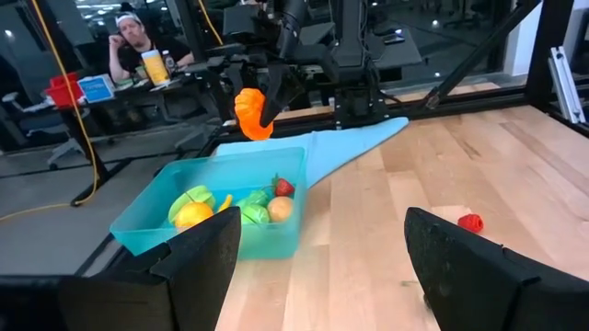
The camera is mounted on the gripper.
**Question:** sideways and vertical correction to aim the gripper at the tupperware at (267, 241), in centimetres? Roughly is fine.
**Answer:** 5 centimetres left, 15 centimetres down

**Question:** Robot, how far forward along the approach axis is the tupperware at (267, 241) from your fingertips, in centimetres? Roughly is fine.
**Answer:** 22 centimetres

